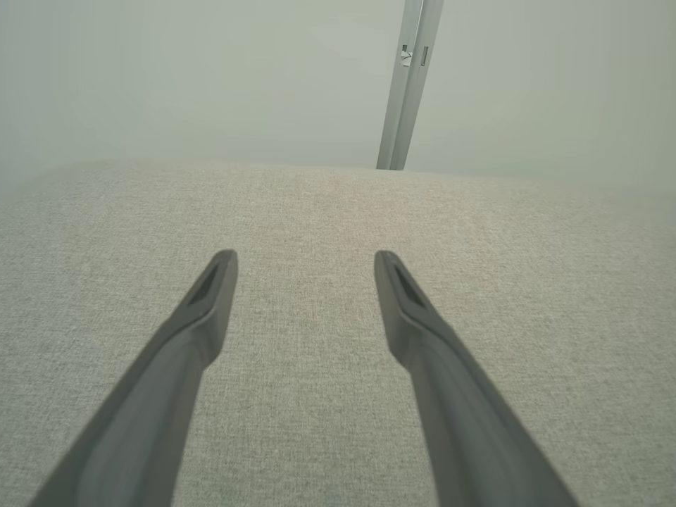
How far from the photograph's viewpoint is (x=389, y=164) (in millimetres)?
805

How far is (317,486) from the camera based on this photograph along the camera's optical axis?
0.166 metres

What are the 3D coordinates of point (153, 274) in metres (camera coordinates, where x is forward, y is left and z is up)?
(0.250, 0.142, -0.016)

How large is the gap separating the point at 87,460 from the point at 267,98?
73.8 centimetres

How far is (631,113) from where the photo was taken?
2.616 ft

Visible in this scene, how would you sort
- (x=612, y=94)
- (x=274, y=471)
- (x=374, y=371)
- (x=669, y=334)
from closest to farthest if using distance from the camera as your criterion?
(x=274, y=471) → (x=374, y=371) → (x=669, y=334) → (x=612, y=94)

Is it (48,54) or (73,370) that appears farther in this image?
(48,54)

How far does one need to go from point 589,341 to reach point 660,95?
0.842 meters

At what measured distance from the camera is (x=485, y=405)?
6.5cm

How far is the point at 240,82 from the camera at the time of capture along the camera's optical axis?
66.3cm

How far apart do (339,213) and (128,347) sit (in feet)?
0.729

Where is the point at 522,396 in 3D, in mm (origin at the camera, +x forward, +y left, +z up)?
(215, -108, -84)

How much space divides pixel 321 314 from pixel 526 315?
14.8cm

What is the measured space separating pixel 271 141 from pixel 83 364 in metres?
0.638

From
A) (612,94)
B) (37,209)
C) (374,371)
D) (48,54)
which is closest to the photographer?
(374,371)

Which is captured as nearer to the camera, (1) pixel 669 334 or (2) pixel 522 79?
(1) pixel 669 334

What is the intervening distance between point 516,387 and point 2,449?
0.929ft

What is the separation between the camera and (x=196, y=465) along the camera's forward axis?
162 mm

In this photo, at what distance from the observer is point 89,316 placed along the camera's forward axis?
0.697ft

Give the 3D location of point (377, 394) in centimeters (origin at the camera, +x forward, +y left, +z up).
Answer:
(20.3, -2.2, -8.1)

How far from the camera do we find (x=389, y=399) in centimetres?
20.2

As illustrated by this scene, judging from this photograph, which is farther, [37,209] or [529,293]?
[37,209]

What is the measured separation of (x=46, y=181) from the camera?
37.4cm
